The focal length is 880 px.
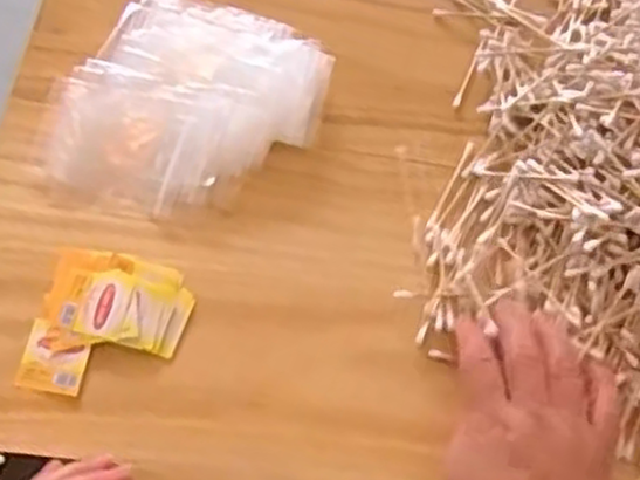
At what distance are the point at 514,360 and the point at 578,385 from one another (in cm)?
3.7

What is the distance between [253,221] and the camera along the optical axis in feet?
1.831

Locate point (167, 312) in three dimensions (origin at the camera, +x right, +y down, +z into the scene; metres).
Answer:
(-0.092, 0.043, 0.527)

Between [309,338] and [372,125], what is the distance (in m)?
0.155

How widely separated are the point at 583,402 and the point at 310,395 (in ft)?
0.502

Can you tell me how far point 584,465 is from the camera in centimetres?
46.6

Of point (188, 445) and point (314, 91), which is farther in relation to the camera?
point (314, 91)

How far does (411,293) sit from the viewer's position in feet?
1.778

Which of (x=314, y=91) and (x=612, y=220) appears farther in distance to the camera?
(x=314, y=91)

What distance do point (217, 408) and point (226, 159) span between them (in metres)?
0.157

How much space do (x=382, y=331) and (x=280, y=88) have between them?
169 mm

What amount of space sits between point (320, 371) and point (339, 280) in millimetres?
60

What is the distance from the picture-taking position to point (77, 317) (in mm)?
519

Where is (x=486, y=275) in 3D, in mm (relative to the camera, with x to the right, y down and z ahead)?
(101, 22, 544)

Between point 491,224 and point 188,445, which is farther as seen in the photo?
point 491,224

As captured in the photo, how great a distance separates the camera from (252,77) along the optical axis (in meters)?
0.571

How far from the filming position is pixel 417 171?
58.0 centimetres

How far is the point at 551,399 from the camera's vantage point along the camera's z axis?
48.1cm

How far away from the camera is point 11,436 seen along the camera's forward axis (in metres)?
0.497

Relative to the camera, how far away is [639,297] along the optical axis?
20.39 inches

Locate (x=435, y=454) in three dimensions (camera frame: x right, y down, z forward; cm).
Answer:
(6.5, 12.2, 50.2)
